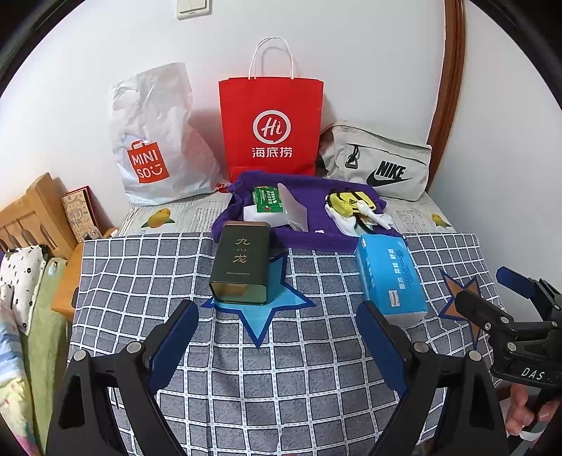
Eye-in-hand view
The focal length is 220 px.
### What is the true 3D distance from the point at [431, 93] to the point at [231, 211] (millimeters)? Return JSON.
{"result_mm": 781}

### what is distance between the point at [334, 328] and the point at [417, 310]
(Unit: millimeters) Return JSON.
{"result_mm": 128}

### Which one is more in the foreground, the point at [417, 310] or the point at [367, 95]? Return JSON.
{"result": "point at [417, 310]"}

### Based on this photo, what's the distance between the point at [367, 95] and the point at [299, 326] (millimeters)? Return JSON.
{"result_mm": 647}

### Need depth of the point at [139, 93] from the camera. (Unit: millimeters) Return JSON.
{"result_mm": 260}

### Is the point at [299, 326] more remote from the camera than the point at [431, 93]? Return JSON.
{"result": false}

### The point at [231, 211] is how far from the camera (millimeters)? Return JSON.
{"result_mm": 421}

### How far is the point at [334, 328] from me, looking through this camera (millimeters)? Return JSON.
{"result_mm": 295}

